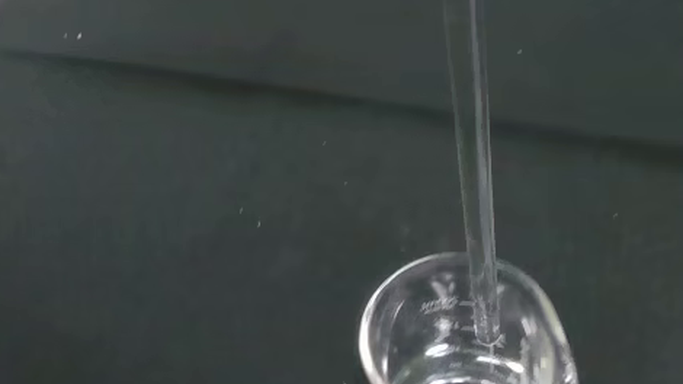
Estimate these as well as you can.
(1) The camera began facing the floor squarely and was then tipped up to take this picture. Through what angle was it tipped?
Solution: 41°.
